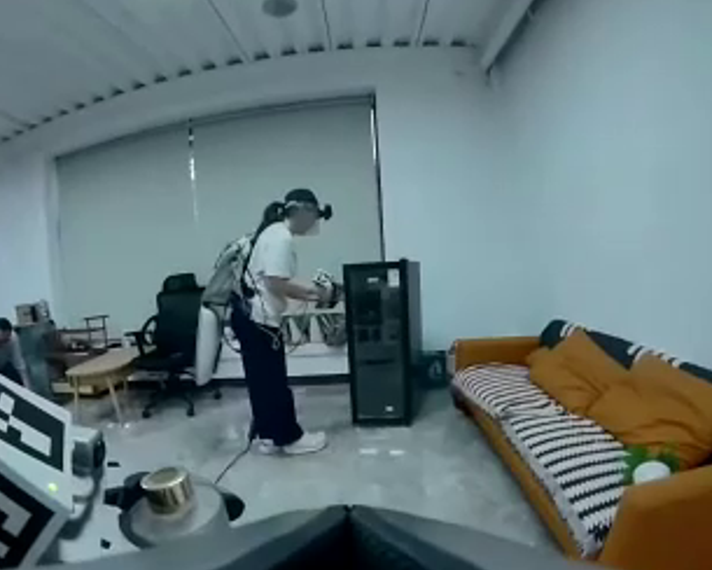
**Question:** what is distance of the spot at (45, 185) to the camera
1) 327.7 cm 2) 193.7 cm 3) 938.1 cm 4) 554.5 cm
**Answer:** 1

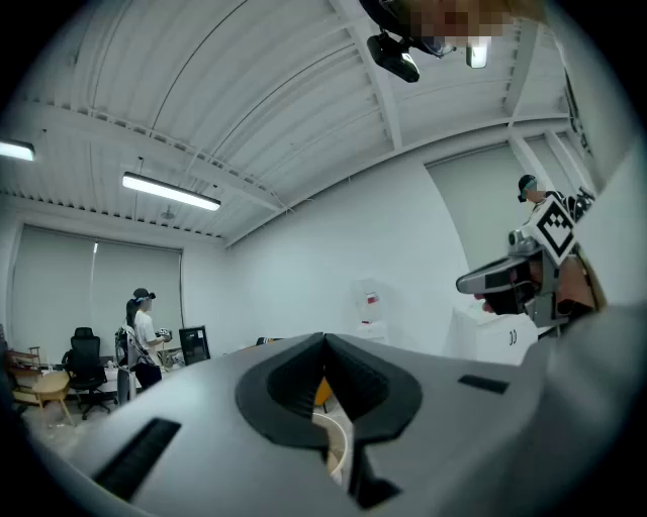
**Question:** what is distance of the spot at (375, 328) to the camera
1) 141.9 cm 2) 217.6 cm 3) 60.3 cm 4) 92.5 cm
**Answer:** 1

